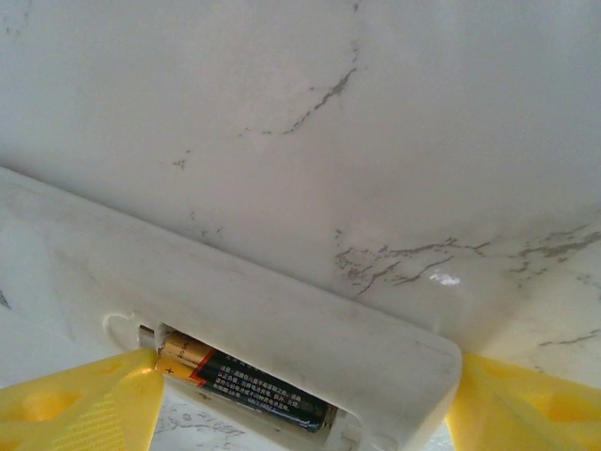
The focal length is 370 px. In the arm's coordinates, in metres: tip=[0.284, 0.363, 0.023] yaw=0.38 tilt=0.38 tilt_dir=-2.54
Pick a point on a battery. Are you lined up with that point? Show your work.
Battery: pixel (249, 383)
Spot straight below the gripper: (302, 371)
Error right in the image ≈ -0.010 m
Error up in the image ≈ 0.002 m
Image right, in the arm's axes = (cos(yaw), sin(yaw)) = (cos(0.38), sin(0.38)) = (0.929, 0.371)
Image up, in the arm's axes = (-sin(yaw), cos(yaw)) = (-0.371, 0.929)
Move = error right · image right + error up · image up = -0.010 · (0.929, 0.371) + 0.002 · (-0.371, 0.929) = (-0.010, -0.002) m
Target = tip + move = (0.284, 0.363) + (-0.010, -0.002) = (0.274, 0.361) m
Length of the move = √((-0.010)² + (-0.002)²) = 0.010 m
Lined up (within 0.02 m)? 0.010 < 0.02, so yes
